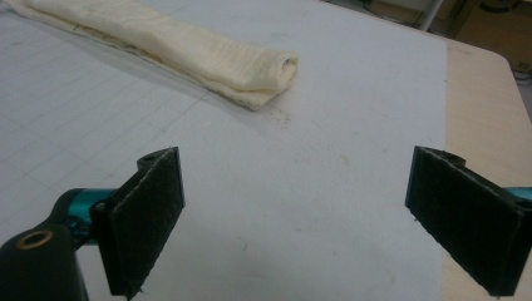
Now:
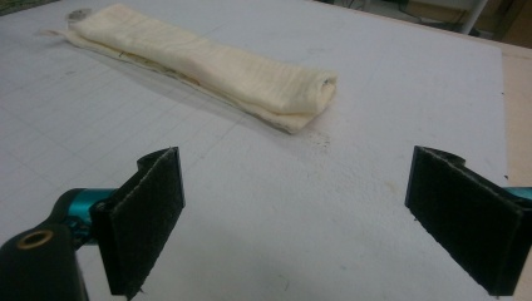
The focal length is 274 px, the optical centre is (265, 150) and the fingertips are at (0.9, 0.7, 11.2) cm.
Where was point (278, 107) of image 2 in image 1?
[240, 84]
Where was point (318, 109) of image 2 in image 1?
[278, 87]
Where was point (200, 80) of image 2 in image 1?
[162, 57]
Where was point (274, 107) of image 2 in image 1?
[236, 84]
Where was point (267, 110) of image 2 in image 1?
[230, 88]
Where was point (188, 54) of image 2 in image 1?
[150, 30]
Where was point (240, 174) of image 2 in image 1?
[201, 147]
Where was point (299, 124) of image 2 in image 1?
[260, 101]
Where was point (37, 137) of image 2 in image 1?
out of view
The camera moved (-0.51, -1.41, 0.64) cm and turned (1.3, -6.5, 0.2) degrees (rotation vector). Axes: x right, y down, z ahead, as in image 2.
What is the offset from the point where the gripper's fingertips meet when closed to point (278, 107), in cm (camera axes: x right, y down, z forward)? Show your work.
Match in image 1: (240, 84)
Lens distortion: small
Corrected for the turn = (240, 84) rotated by (-1.3, 6.5, -0.2) degrees = (271, 91)
Shift in y = 91 − 107 = -16 px
Pixels from centre = 91 − 150 = -59 px
Depth = (focal length × move down − pixels from centre × move ahead) ÷ shift = (274 × (-1.41) − (-59) × 0.64) ÷ (-16) = (-386.34 − (-37.76)) ÷ (-16) = -348.58 ÷ (-16) = 21.8 cm
Right of the camera = (x − centre x) × depth ÷ focal length = (278 − 265) × 21.8 ÷ 274 = 1.0 cm
Down from the camera = (y − centre y) × depth ÷ focal length = (107 − 150) × 21.8 ÷ 274 = -3.4 cm
Offset = (right, down, depth) − fingertips = (1.0, -3.4, 21.8) − (0.9, 0.7, 11.2) = (0.1, -4.1, 10.6) cm
Would the fingertips close on that exact spot? no
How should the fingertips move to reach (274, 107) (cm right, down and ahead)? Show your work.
Match in image 1: (236, 84)
Lens distortion: small
Corrected for the turn = (236, 84) rotated by (-1.3, 6.5, -0.2) degrees = (267, 91)
Shift in y = 91 − 107 = -16 px
Pixels from centre = 91 − 150 = -59 px
Depth = (focal length × move down − pixels from centre × move ahead) ÷ shift = (274 × (-1.41) − (-59) × 0.64) ÷ (-16) = (-386.34 − (-37.76)) ÷ (-16) = -348.58 ÷ (-16) = 21.8 cm
Right of the camera = (x − centre x) × depth ÷ focal length = (274 − 265) × 21.8 ÷ 274 = 0.7 cm
Down from the camera = (y − centre y) × depth ÷ focal length = (107 − 150) × 21.8 ÷ 274 = -3.4 cm
Offset = (right, down, depth) − fingertips = (0.7, -3.4, 21.8) − (0.9, 0.7, 11.2) = (-0.2, -4.1, 10.6) cm
Would the fingertips close on that exact spot? no
